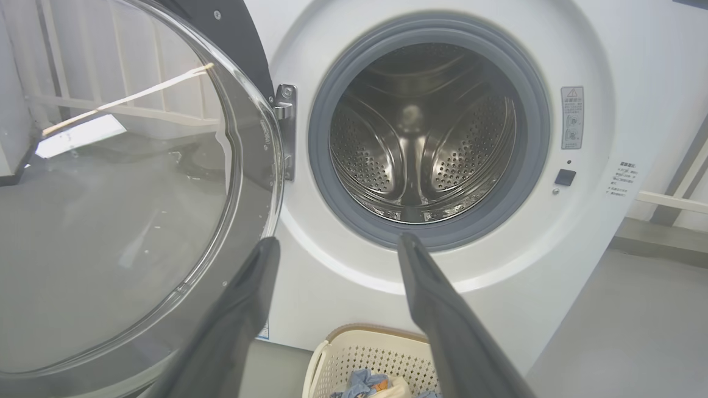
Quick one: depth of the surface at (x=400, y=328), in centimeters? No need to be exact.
~55 cm
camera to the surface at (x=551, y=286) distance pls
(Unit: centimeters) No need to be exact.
~48 cm
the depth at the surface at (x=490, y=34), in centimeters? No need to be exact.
~37 cm
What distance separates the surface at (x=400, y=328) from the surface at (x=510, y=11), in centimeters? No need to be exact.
~52 cm
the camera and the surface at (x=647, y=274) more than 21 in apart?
yes
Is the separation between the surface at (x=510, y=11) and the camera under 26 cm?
no
